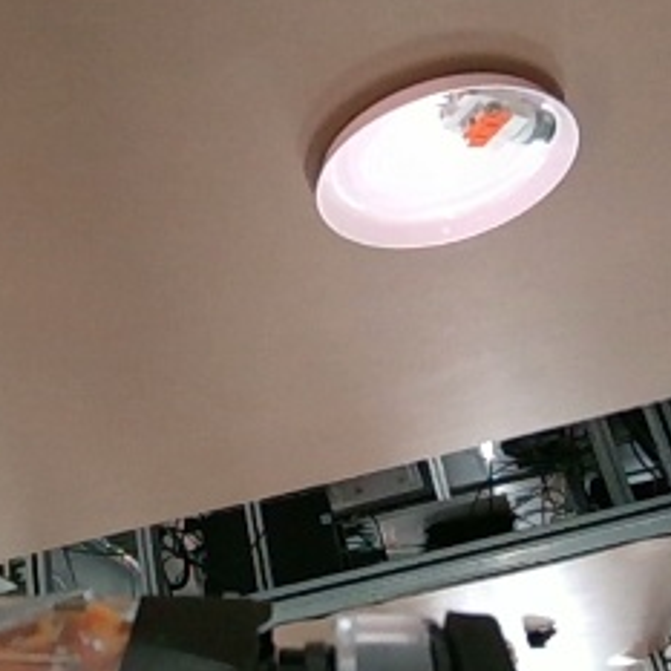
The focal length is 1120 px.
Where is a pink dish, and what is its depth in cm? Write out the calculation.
Pixel: (444, 156)
Edges: (318, 203), (572, 118)
Apparent span = sqrt((572 - 318)^2 + (203 - 118)^2) = 268 px
Physical span: about 18.0 cm
Distance from the camera = focal length * physical span / apparent span = 1120 * 18.0 / 268 = 75.2 cm
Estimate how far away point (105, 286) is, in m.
0.854
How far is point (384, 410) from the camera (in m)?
1.167
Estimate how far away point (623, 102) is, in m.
0.764
